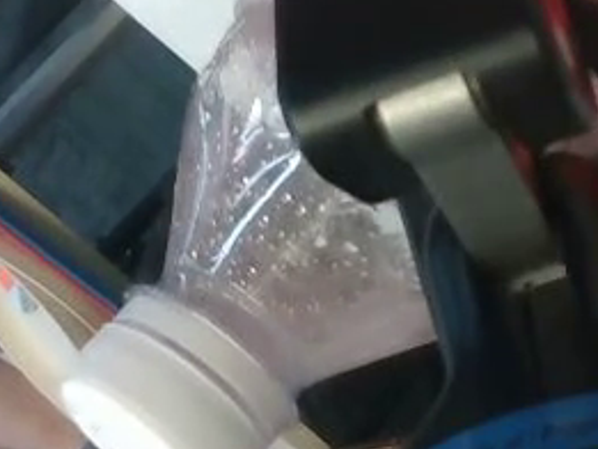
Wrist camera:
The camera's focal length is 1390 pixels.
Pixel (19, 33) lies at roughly 1.585 m from the camera.
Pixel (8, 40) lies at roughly 1.615 m from the camera.
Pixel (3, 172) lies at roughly 1.252 m from the camera.
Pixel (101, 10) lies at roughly 1.648 m from the camera.
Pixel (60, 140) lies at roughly 3.157 m from the camera.
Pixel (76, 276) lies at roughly 1.216 m from the camera.
